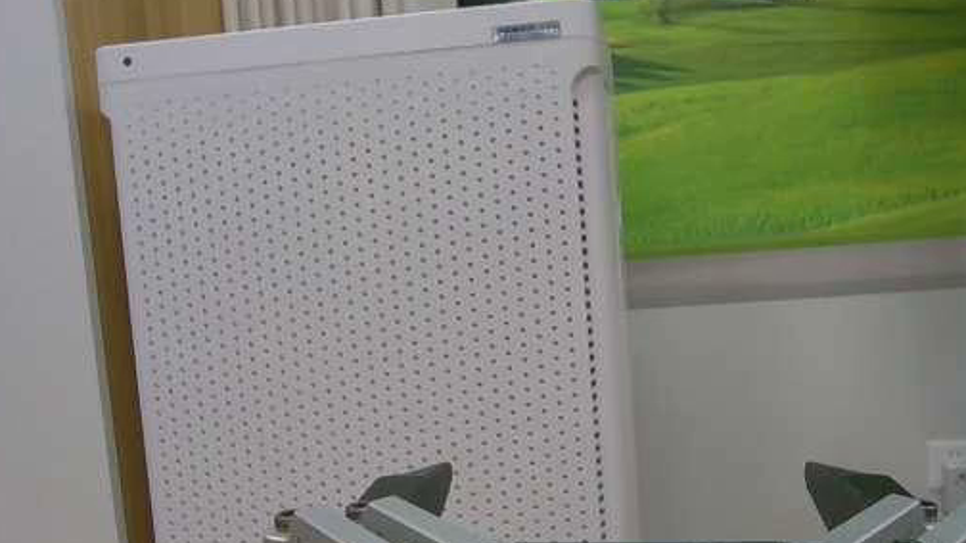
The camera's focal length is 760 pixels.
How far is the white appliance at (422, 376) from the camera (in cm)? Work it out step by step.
Real size ≈ 56.1 cm
Edge pixels: (143, 407), (625, 355)
Apparent size = √((625 − 143)² + (407 − 355)²) = 485 px
Distance = focal length × real size ÷ apparent size = 760 × 56.1 ÷ 485 = 87.9 cm
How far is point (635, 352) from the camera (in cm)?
132.4
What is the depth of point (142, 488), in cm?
93.1
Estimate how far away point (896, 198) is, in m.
1.255
